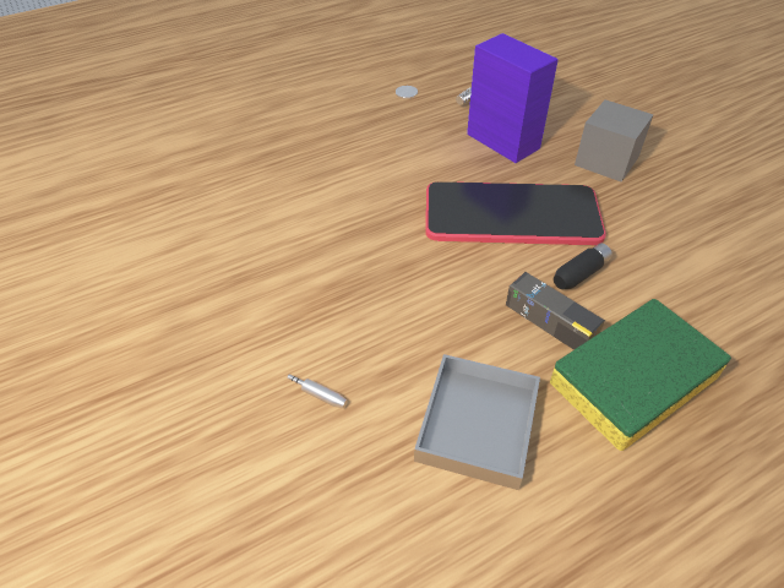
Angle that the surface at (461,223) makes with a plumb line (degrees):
90 deg
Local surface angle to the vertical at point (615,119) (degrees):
90 deg
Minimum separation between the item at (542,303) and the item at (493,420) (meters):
0.04 m
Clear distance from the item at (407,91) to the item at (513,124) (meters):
0.09 m
